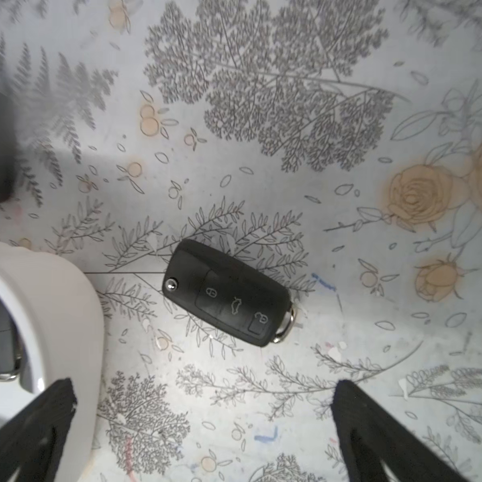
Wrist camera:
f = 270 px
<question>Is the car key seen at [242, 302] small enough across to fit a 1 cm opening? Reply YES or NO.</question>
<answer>NO</answer>
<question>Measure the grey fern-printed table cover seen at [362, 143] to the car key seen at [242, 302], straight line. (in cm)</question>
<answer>9.4 cm</answer>
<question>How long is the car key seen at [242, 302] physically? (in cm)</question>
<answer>7.2 cm</answer>
